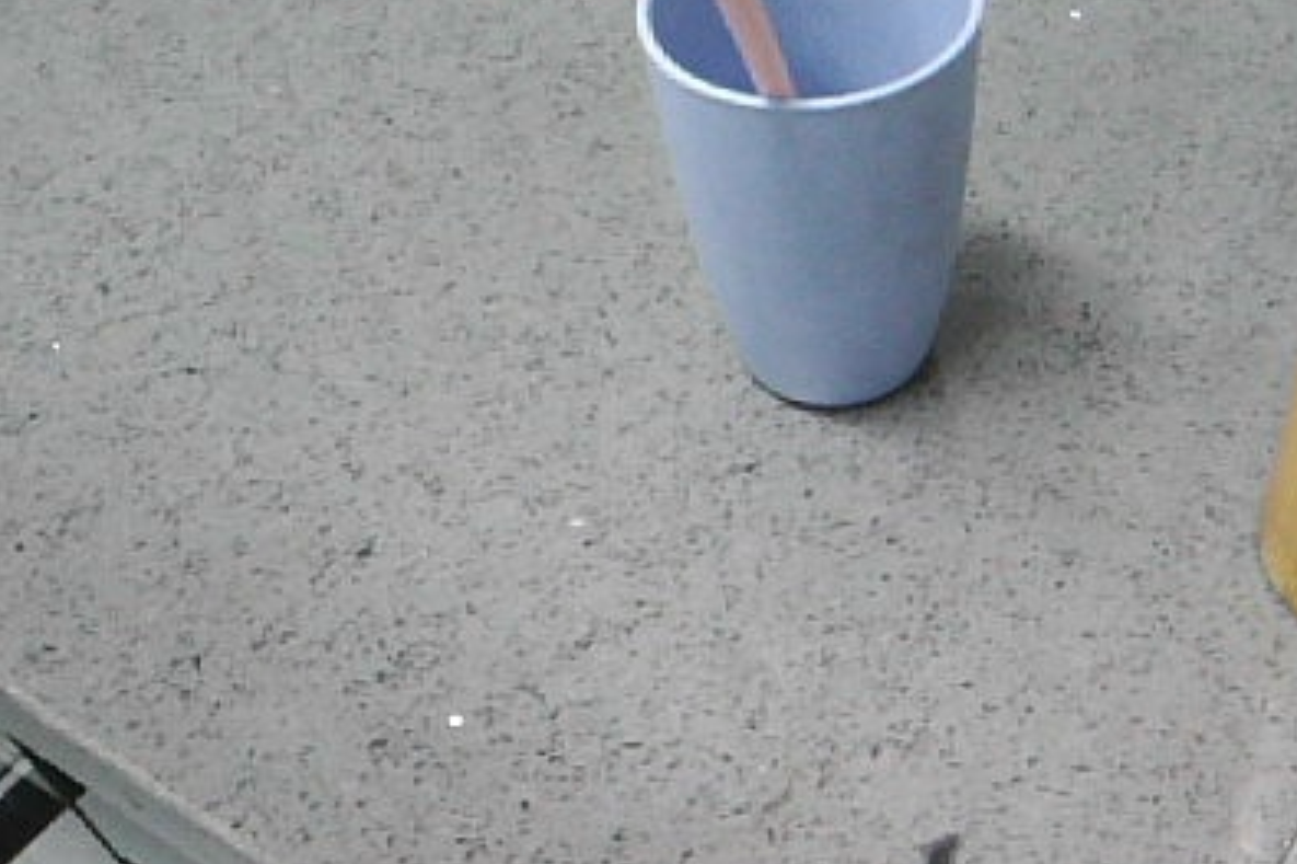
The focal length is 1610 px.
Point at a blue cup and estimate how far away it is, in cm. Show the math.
Pixel: (815, 195)
Edge pixels: (668, 140), (962, 169)
Apparent size = √((962 − 668)² + (169 − 140)²) = 295 px
True size ≈ 6.8 cm
Distance = focal length × true size ÷ apparent size = 1610 × 6.8 ÷ 295 = 37.1 cm
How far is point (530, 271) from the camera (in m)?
0.47
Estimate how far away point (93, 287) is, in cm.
47.2
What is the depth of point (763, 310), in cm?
40.2
